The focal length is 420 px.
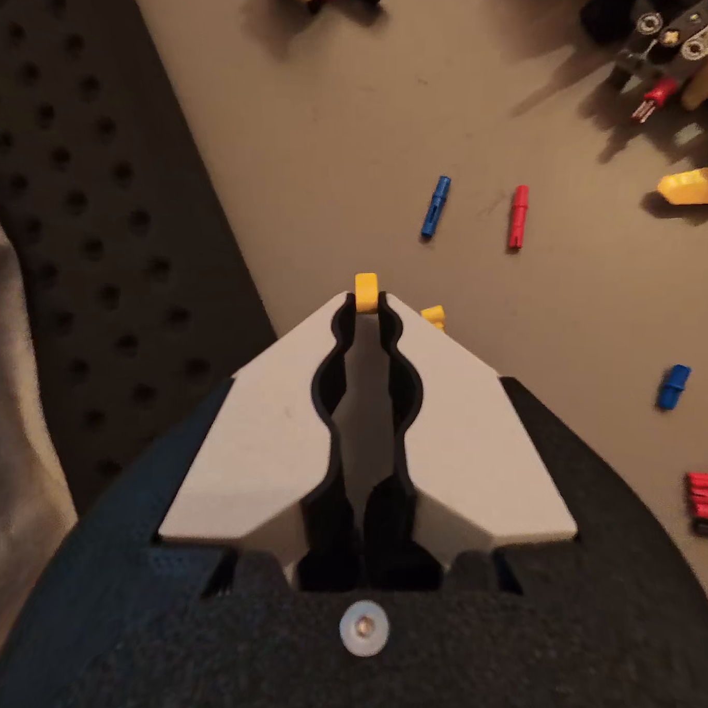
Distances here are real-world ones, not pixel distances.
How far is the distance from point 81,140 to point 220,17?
0.08 meters

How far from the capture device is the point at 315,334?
11.1cm

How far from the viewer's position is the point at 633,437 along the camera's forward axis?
0.14 m

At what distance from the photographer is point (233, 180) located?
0.18 meters

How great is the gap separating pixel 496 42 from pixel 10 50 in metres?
0.21

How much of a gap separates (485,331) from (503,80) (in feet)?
0.33

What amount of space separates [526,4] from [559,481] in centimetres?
18.8

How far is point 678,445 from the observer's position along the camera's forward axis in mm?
141

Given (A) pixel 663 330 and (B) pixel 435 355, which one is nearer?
(B) pixel 435 355

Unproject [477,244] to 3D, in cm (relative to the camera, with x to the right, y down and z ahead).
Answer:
(4.9, -4.3, 15.9)

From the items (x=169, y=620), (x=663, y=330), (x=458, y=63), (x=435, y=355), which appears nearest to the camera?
(x=169, y=620)

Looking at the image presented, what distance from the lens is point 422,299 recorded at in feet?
0.54

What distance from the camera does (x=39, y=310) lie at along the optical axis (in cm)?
17.6

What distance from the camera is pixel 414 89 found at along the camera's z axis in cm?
16.7

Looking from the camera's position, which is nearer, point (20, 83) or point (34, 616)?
point (34, 616)

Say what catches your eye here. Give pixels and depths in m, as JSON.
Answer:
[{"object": "perforated dark strip", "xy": [54, 166], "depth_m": 0.177}]

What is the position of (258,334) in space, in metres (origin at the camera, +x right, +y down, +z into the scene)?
(-0.036, -0.008, 0.165)

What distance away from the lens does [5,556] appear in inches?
6.84
